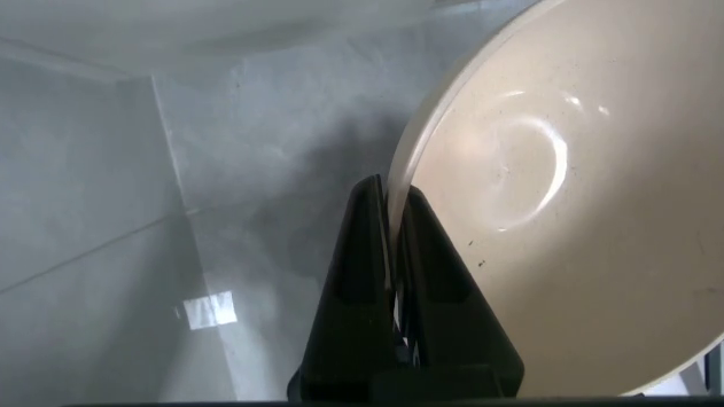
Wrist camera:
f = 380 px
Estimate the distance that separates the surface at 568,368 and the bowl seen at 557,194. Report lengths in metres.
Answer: approximately 0.073 metres
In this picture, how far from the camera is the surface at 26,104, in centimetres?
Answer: approximately 36.9 centimetres
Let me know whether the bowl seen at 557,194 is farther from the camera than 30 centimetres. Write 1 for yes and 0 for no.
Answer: 0
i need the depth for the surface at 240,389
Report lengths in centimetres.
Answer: approximately 75.2 centimetres
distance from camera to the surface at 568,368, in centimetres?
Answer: approximately 14.2 centimetres
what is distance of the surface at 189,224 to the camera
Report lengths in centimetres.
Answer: approximately 66.2 centimetres
